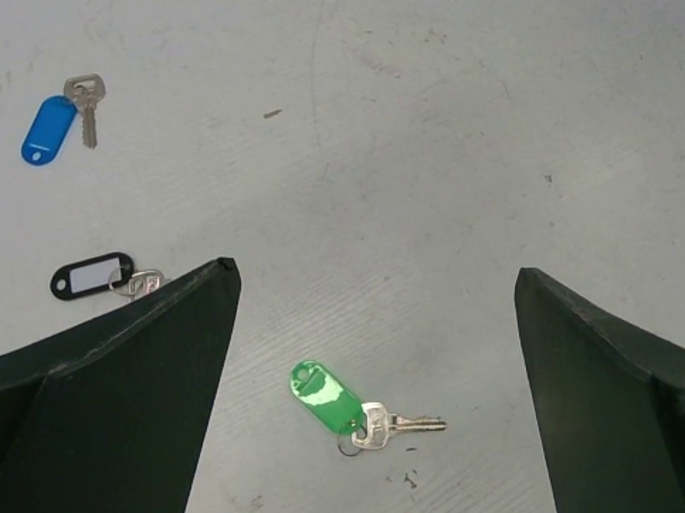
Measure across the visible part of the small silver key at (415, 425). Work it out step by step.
Actual size ~ 4.5 cm
Opposite edges: (365, 425), (446, 425)
Apparent size = 446 - 365 = 81 px
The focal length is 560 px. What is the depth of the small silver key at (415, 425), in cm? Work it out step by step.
Depth = focal length * actual size / apparent size = 560 * 4.5 / 81 = 31.1 cm
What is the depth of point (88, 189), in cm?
34.6
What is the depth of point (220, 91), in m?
0.37
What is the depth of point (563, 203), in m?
0.36
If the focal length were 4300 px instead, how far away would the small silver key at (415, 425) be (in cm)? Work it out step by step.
Depth = focal length * actual size / apparent size = 4300 * 4.5 / 81 = 238.9 cm
